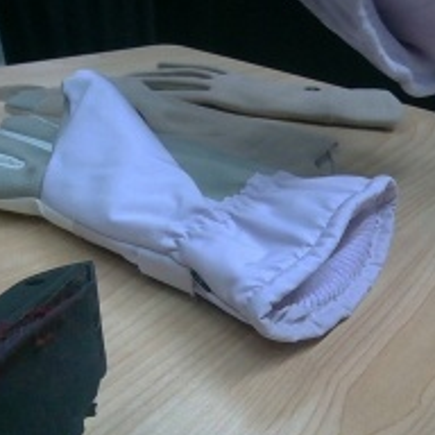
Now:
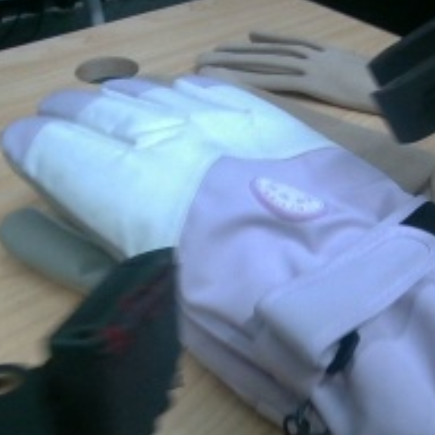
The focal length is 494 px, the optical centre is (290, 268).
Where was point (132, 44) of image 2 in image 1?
[44, 76]
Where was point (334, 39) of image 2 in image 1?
[239, 70]
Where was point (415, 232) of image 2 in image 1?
moved
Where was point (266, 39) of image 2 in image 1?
[171, 66]
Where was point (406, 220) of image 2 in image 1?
moved
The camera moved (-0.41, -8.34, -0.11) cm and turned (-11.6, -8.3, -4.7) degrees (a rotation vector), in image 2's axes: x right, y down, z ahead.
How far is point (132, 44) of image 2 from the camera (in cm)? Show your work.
Match in image 1: (44, 76)
Lens distortion: small
Corrected for the turn = (44, 76) rotated by (11.6, 8.3, 4.7) degrees = (128, -53)
Disparity in y = -53 - 44 = -97 px
Pixels from centre = -53 - 268 = -321 px
Depth = (focal length · move down - pixels from centre · move ahead) / disparity = (494 · (-8.34) - (-321) · (-0.11)) / (-97) = (-4119.96 - 35.31) / (-97) = -4155.27 / (-97) = 42.8 cm
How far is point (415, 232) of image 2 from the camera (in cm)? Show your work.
Match in image 1: it moved, so can't triangulate
Depth ≈ 17.7 cm
